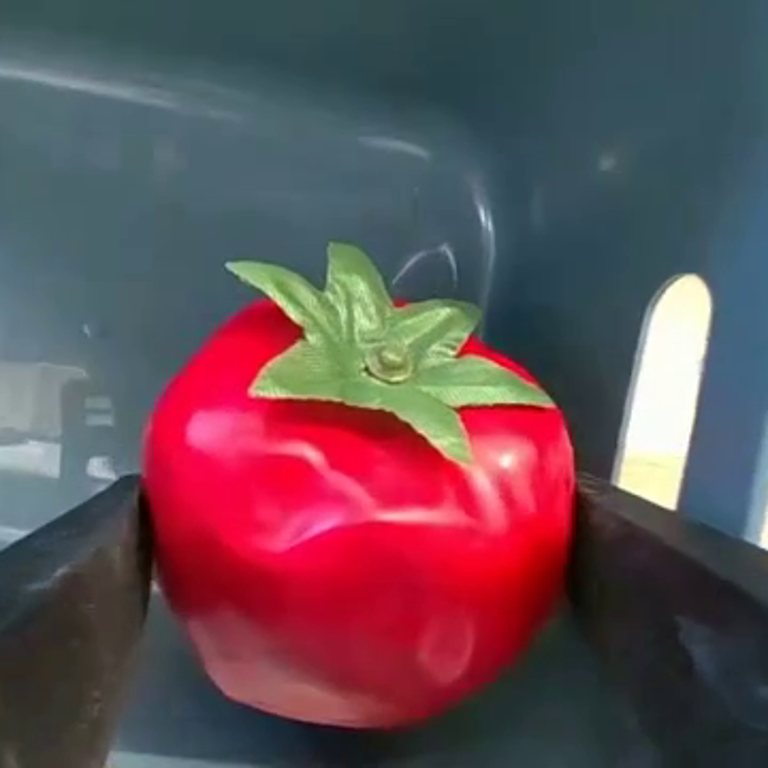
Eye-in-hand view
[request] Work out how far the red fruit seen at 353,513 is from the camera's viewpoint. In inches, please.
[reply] approximately 3.4 inches
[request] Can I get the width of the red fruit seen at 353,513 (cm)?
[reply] approximately 6.3 centimeters
